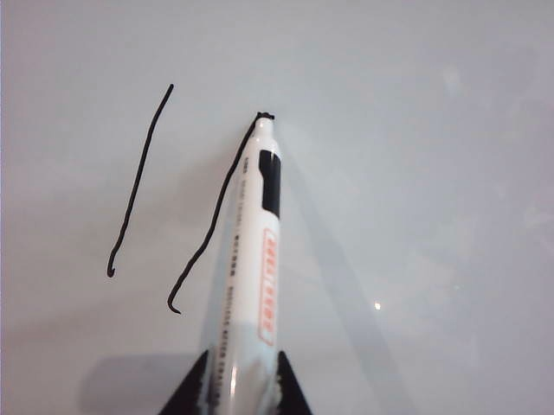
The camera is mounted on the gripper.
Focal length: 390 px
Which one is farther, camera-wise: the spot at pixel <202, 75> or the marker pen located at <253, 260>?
the spot at pixel <202, 75>
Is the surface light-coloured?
Yes, the surface is a pale grey-white.
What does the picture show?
A white marker with black and red markings is held by a dark gripper over a pale surface that has two black lines drawn on it.
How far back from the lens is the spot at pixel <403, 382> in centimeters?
I'd estimate 17.7 centimeters.
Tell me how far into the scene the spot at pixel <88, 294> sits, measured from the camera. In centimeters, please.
The camera is 22.0 centimeters from the spot at pixel <88, 294>.
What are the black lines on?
On the pale, smooth surface.
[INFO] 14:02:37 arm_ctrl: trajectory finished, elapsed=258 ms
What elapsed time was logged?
The logged elapsed time was 258 ms.
